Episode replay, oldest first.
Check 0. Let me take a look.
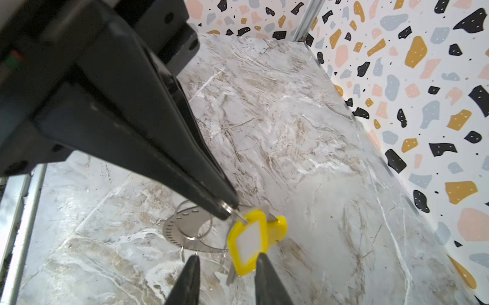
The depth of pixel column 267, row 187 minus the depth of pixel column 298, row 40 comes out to -40.9 centimetres.
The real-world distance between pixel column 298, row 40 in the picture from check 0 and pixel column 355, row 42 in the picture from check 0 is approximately 24.6 centimetres.
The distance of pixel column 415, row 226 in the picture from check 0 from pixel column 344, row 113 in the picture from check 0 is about 30.0 centimetres.
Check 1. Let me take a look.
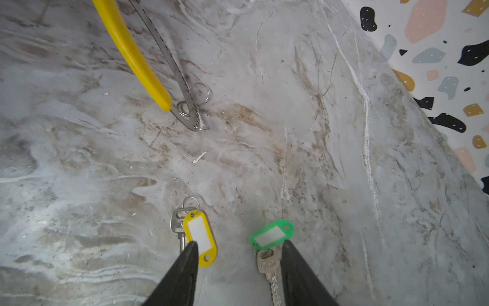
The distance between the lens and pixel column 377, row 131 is 28.6 centimetres.
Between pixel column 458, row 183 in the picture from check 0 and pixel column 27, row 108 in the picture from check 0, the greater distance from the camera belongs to pixel column 458, row 183 in the picture from check 0.
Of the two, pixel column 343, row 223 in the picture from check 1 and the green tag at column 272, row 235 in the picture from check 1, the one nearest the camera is the green tag at column 272, row 235 in the picture from check 1.
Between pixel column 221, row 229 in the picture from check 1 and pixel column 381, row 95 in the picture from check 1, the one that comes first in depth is pixel column 221, row 229 in the picture from check 1.
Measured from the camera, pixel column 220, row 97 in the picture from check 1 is 21.1 centimetres away.
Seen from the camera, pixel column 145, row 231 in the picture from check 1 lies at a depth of 15.5 centimetres.
